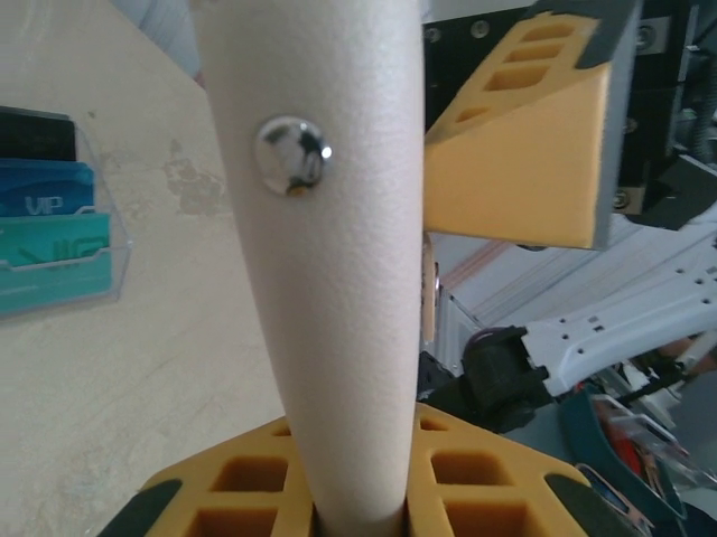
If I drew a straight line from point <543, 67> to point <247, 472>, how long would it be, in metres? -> approximately 0.090 m
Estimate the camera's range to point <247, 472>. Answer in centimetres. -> approximately 7.1 cm
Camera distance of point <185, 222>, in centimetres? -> approximately 43.5 cm
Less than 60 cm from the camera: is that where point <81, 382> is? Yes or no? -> yes
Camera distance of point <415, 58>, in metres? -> approximately 0.042 m
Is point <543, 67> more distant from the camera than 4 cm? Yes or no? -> yes
